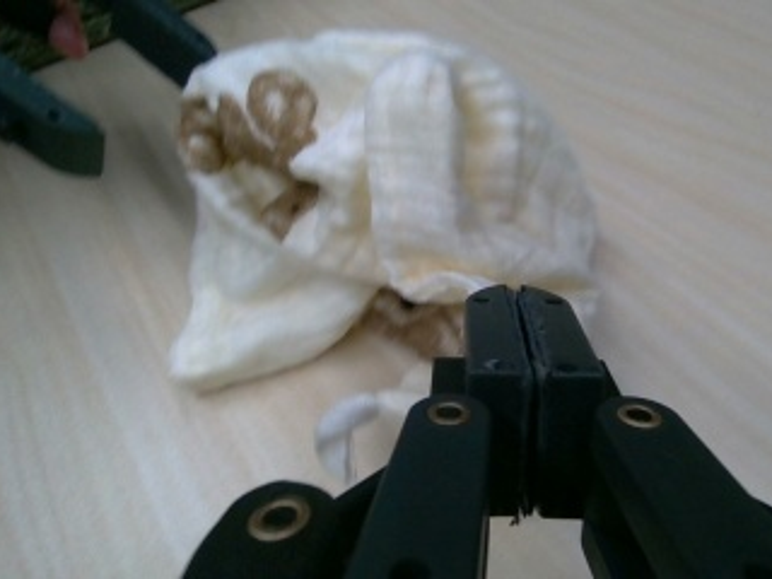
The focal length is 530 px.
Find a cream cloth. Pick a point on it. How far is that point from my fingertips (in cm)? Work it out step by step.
Where the fingertips would meet: at (501, 320), depth ≈ 11.2 cm
Cream cloth: at (445, 213), depth ≈ 12.7 cm
Ahead = object depth − fingertip depth = 12.7 − 11.2 = 1.5 cm
Right of the fingertips ≈ -1.2 cm
Down from the fingertips ≈ -2.5 cm
Total distance = √(ahead² + right² + down²) = √(1.5² + (-1.2)² + (-2.5)²) = 3.2 cm
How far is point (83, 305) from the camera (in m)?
0.20
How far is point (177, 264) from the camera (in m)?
0.21
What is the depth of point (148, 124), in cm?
26.3
